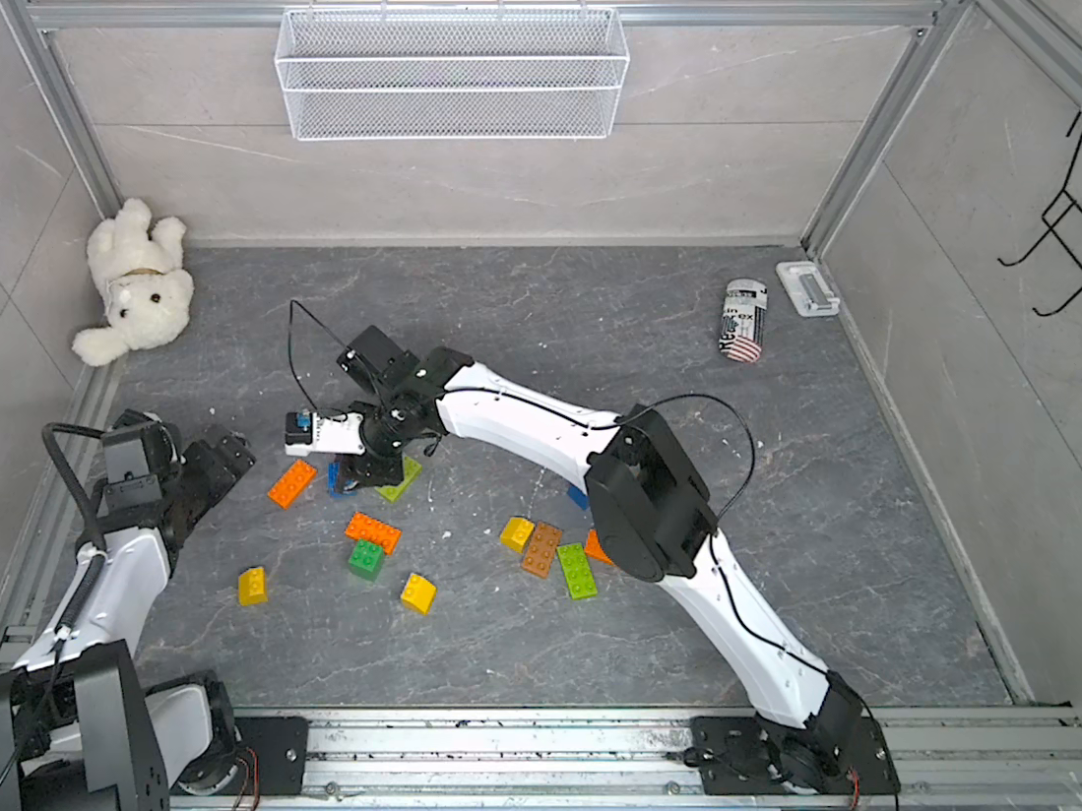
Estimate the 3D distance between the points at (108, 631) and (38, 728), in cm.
6.4
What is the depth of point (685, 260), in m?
1.215
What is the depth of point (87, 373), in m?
1.132
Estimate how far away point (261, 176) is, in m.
1.167
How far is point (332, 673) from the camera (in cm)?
80.8
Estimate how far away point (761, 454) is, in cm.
98.3
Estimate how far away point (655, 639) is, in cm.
83.0
